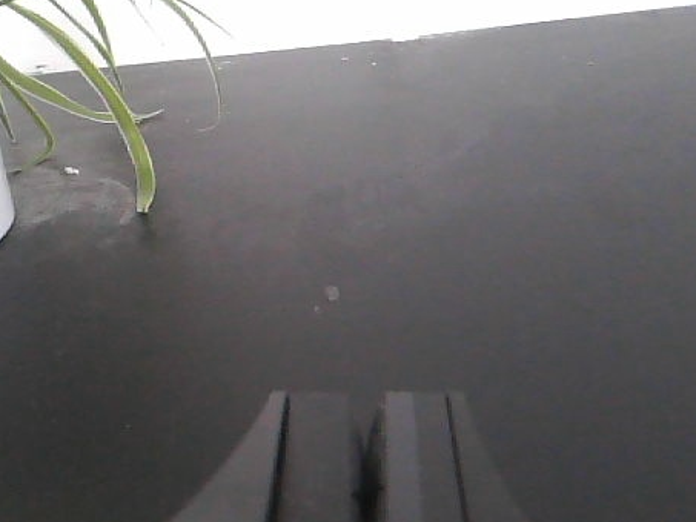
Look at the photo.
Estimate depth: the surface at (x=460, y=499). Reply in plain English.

Measured from the camera, the surface at (x=460, y=499) is 3.6 in away.

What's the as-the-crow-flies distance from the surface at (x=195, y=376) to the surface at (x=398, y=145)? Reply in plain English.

The distance of the surface at (x=195, y=376) from the surface at (x=398, y=145) is about 11.0 in.

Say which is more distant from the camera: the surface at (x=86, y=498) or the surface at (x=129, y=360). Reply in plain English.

Seen from the camera, of the surface at (x=86, y=498) and the surface at (x=129, y=360) the further one is the surface at (x=129, y=360).

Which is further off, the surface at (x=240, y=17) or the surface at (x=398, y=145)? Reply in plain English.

Of the surface at (x=240, y=17) and the surface at (x=398, y=145), the camera is farther from the surface at (x=240, y=17).

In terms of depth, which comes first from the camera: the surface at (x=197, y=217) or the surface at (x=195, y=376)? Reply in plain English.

Between the surface at (x=197, y=217) and the surface at (x=195, y=376), the one closer to the camera is the surface at (x=195, y=376).

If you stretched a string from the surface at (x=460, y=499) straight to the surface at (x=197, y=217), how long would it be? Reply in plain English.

The distance from the surface at (x=460, y=499) to the surface at (x=197, y=217) is 17.4 in.

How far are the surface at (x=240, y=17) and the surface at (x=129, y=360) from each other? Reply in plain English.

The distance of the surface at (x=240, y=17) from the surface at (x=129, y=360) is about 21.0 in.

